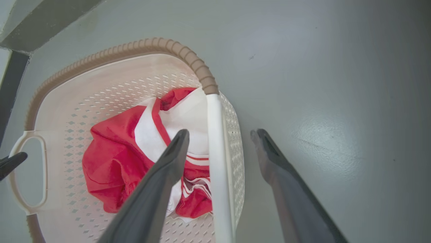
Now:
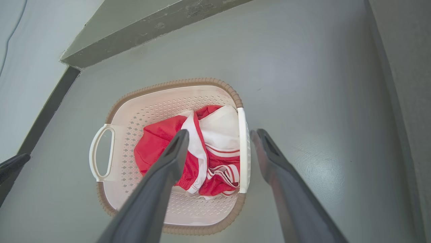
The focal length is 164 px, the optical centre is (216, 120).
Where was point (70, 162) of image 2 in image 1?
hidden
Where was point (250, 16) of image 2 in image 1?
out of view
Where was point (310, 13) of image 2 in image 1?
out of view
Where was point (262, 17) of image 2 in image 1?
out of view
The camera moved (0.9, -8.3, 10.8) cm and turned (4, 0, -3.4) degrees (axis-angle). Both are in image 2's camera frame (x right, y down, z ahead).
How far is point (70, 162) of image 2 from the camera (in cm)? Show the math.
Match in image 1: hidden, so can't triangulate
Estimated depth ≈ 55.4 cm
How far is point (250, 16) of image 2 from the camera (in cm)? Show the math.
Match in image 1: out of view, so can't triangulate
Estimated depth ≈ 40.6 cm
